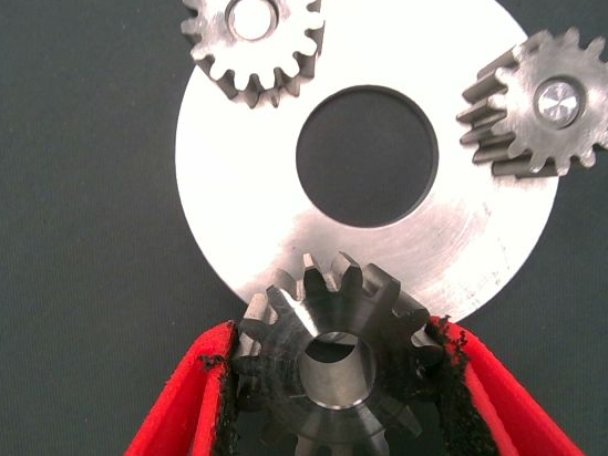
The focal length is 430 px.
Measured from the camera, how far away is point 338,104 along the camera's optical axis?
6.32 inches

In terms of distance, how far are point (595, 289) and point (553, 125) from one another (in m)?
0.076

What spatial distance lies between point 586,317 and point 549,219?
0.041 meters

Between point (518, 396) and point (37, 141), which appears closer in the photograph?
point (518, 396)

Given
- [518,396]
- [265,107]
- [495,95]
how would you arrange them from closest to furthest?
1. [518,396]
2. [495,95]
3. [265,107]

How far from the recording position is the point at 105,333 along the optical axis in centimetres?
16.9

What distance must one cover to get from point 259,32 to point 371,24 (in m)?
0.046

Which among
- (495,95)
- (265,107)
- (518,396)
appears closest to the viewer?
(518,396)

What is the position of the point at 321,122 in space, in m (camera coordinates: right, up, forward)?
(0.007, 0.040, 0.161)

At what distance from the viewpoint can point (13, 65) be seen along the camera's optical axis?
163 millimetres

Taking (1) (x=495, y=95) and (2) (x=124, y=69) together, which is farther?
(2) (x=124, y=69)

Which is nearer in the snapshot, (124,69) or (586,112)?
(586,112)

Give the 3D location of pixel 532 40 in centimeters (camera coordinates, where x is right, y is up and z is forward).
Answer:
(7.0, 5.7, 12.8)

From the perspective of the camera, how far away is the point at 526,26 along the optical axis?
15.8 centimetres

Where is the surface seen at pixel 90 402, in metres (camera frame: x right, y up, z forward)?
(-0.086, -0.070, 0.170)

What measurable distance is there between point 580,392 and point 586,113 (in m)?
0.111

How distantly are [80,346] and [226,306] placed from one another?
62 mm

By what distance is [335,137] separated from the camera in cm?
16.1

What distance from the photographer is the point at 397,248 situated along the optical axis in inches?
6.27

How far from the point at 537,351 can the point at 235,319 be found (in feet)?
0.393

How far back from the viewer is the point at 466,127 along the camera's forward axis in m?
0.155

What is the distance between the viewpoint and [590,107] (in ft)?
0.422

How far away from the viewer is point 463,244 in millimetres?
159
